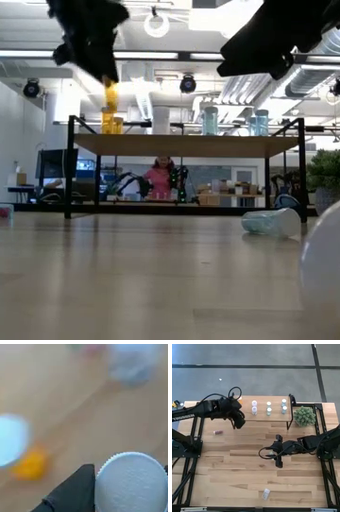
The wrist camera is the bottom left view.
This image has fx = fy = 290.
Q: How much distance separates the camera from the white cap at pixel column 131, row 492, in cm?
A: 9.3 cm
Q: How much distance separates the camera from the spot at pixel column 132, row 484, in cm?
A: 9.3 cm
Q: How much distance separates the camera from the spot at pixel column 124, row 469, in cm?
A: 9.4 cm
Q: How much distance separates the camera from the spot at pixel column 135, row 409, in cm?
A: 20.9 cm
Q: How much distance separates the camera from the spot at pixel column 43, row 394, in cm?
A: 21.9 cm
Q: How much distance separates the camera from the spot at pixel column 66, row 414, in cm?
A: 21.3 cm
